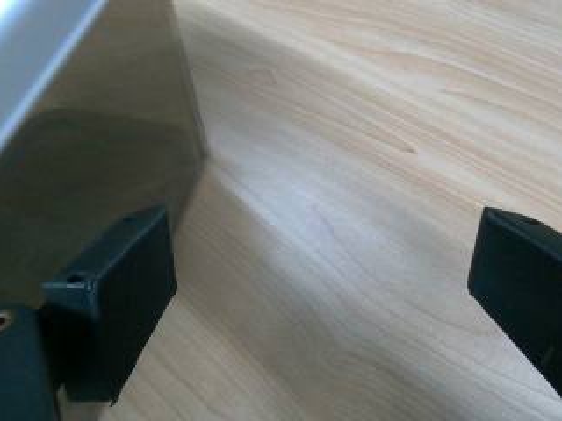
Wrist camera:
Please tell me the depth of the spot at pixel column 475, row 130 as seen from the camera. The range from the camera to the spot at pixel column 475, row 130 is 20.4 centimeters.
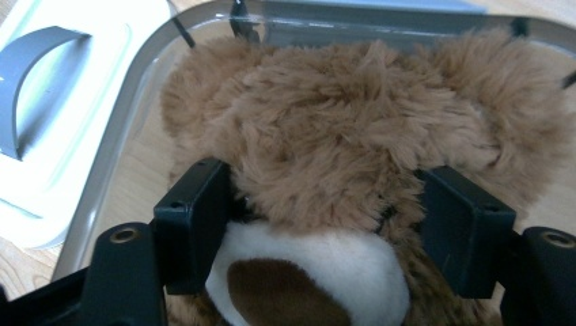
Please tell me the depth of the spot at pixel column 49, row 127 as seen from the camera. The range from the camera to the spot at pixel column 49, row 127 is 26.0 centimeters.
